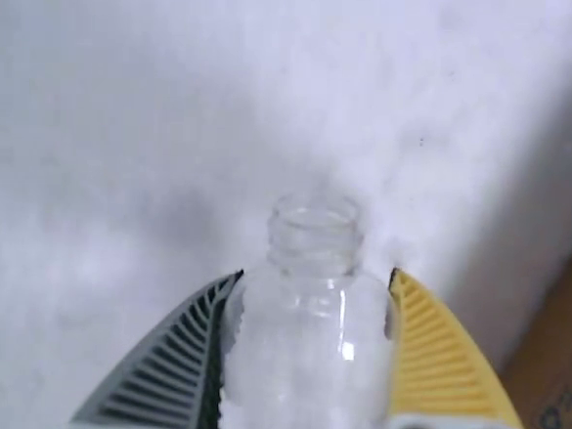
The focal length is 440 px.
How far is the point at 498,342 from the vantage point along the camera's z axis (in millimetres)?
154

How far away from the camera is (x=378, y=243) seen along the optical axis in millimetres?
142

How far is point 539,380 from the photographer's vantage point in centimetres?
14.4

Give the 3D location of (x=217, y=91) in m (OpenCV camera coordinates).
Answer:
(-0.020, -0.036, 0.131)

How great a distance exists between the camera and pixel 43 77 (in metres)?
0.13

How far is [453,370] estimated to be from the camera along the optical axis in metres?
0.09

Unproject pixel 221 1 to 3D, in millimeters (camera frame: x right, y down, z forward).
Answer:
(-18, -60, 127)

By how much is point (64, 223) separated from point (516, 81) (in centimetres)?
14.5

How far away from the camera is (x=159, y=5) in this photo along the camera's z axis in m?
0.13

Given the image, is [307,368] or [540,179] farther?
[540,179]

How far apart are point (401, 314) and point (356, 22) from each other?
0.274 ft

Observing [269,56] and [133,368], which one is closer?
[133,368]

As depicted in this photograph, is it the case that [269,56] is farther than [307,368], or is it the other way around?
[269,56]

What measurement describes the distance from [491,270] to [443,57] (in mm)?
71

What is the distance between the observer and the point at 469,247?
0.471 ft

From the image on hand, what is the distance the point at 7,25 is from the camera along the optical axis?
12.5cm

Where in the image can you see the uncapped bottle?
[313,356]
